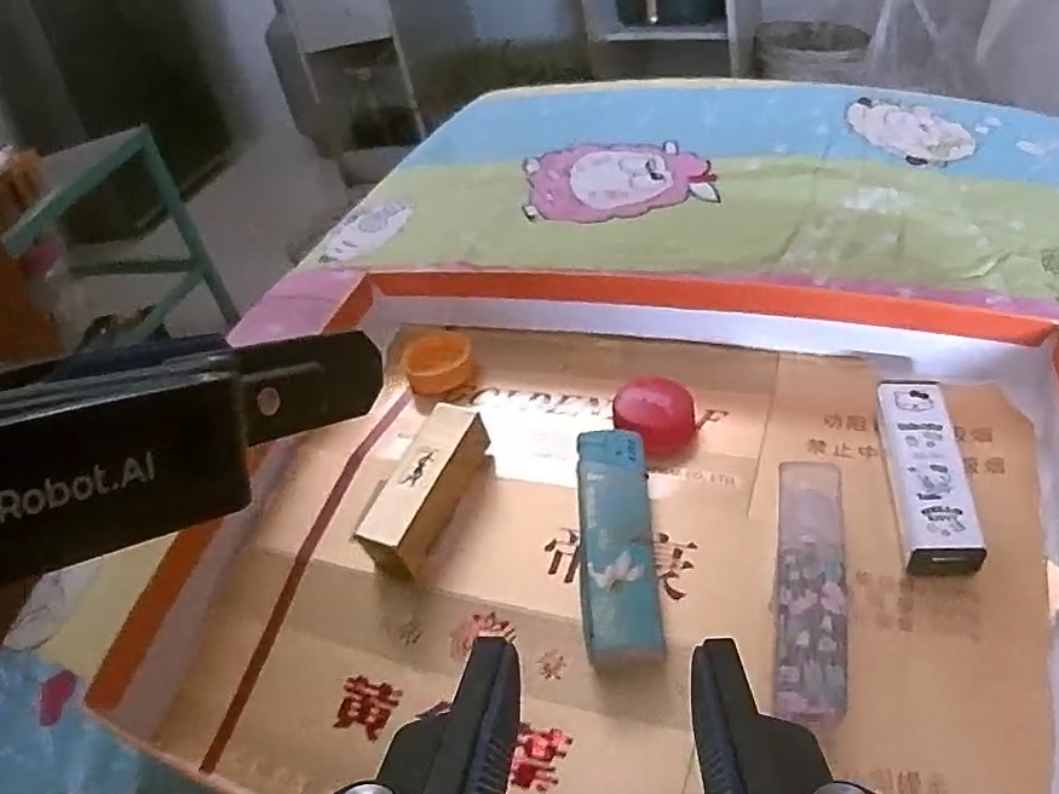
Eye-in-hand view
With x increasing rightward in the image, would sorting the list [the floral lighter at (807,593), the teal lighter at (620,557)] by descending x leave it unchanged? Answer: Yes
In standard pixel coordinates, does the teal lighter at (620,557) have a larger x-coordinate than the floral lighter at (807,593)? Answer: No
